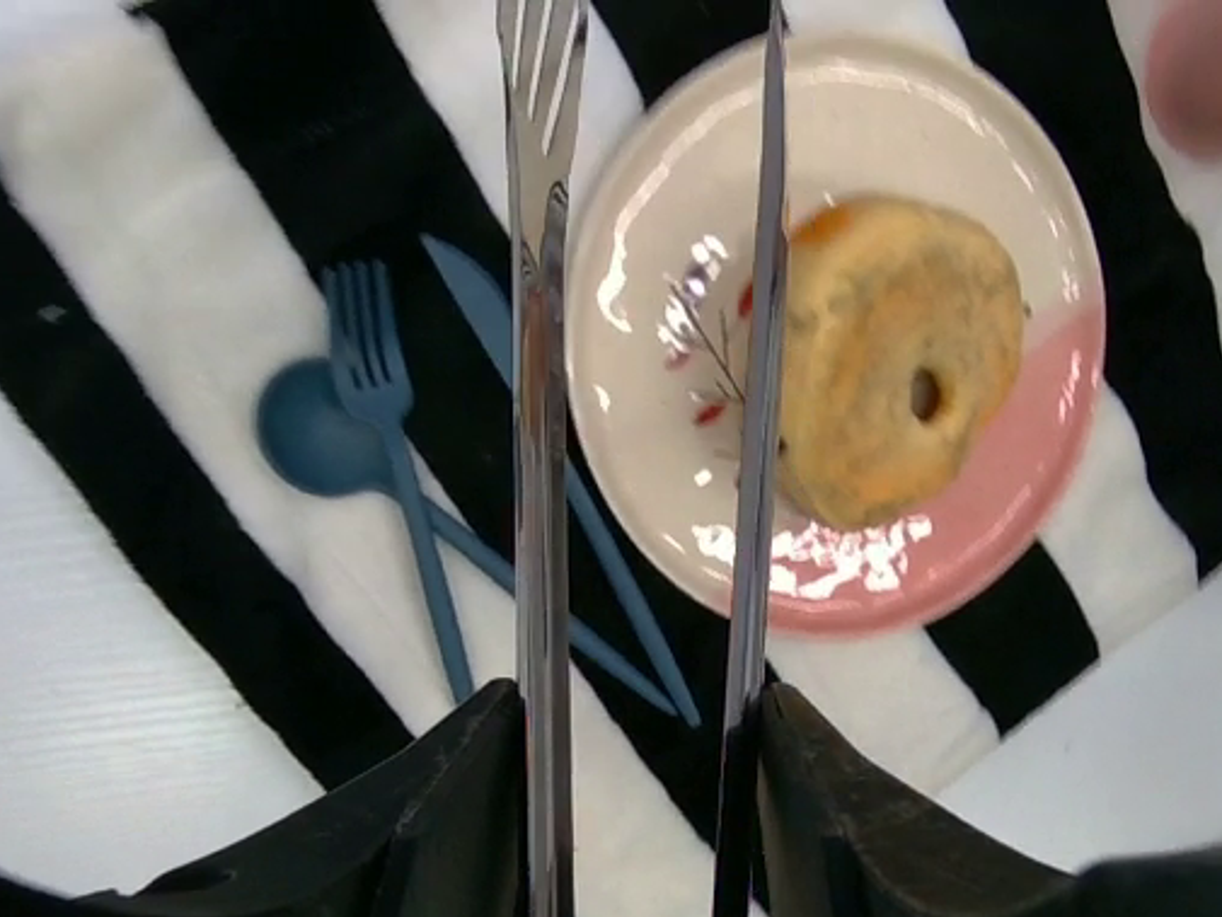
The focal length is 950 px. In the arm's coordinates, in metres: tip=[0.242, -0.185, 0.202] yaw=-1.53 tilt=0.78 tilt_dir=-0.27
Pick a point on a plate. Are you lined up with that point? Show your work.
Plate: at (886, 114)
Spot straight below the gripper: (508, 562)
Gap right in the picture ~ 0.135 m
Gap up in the picture ~ 0.153 m
Picture right, in the arm's axes = (cos(yaw), sin(yaw)) = (cos(-1.53), sin(-1.53)) = (0.041, -0.999)
Picture up, in the arm's axes = (-sin(yaw), cos(yaw)) = (0.999, 0.041)
Move = gap right * picture right + gap up * picture up = 0.135 * (0.041, -0.999) + 0.153 * (0.999, 0.041) = (0.158, -0.129) m
Target = tip + move = (0.242, -0.185) + (0.158, -0.129) = (0.400, -0.314) m
Distance to move = sqrt(0.158**2 + (-0.129)**2) = 0.204 m
Lined up (within 0.02 m)? 0.204 >= 0.02, so no
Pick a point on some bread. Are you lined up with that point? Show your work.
Bread: at (903, 337)
Spot straight below the gripper: (508, 562)
Gap right in the picture ~ 0.118 m
Gap up in the picture ~ 0.072 m
Picture right, in the arm's axes = (cos(yaw), sin(yaw)) = (cos(-1.53), sin(-1.53)) = (0.041, -0.999)
Picture up, in the arm's axes = (-sin(yaw), cos(yaw)) = (0.999, 0.041)
Move = gap right * picture right + gap up * picture up = 0.118 * (0.041, -0.999) + 0.072 * (0.999, 0.041) = (0.077, -0.115) m
Target = tip + move = (0.242, -0.185) + (0.077, -0.115) = (0.319, -0.300) m
Distance to move = sqrt(0.077**2 + (-0.115)**2) = 0.138 m
Lined up (within 0.02 m)? 0.138 >= 0.02, so no
